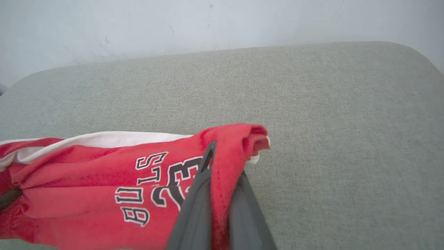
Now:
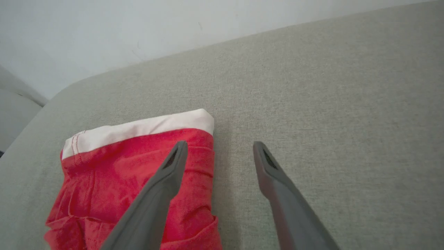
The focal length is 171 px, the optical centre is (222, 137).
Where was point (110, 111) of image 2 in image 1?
[76, 121]
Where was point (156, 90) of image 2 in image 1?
[123, 104]
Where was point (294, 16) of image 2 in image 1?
[261, 34]
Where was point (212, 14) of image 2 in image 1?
[184, 21]
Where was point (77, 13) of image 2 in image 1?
[38, 2]
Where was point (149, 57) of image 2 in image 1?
[118, 53]
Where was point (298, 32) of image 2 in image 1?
[257, 61]
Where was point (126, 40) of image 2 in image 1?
[92, 34]
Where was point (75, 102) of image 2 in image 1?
[37, 102]
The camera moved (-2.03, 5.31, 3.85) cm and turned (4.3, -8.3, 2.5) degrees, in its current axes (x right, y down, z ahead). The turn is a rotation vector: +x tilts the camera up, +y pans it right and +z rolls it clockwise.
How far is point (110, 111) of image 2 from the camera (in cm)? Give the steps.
Match in image 1: (76, 121)
Lens distortion: small
Without the rotation = (76, 121) rotated by (-4.3, 8.3, -2.5) degrees = (114, 140)
Parallax in y = 140 - 111 = 29 px
Pixels from centre = 140 - 137 = 3 px
Depth = (focal length * move down - pixels from centre * move ahead) / parallax = (171 * 5.31 - 3 * 3.85) / 29 = (908.01 - 11.55) / 29 = 896.46 / 29 = 30.9 cm
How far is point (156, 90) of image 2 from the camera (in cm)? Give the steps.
Match in image 1: (123, 104)
Lens distortion: small
Without the rotation = (123, 104) rotated by (-4.3, 8.3, -2.5) degrees = (154, 122)
Parallax in y = 122 - 90 = 32 px
Pixels from centre = 122 - 137 = -15 px
Depth = (focal length * move down - pixels from centre * move ahead) / parallax = (171 * 5.31 - (-15) * 3.85) / 32 = (908.01 - (-57.75)) / 32 = 965.76 / 32 = 30.2 cm
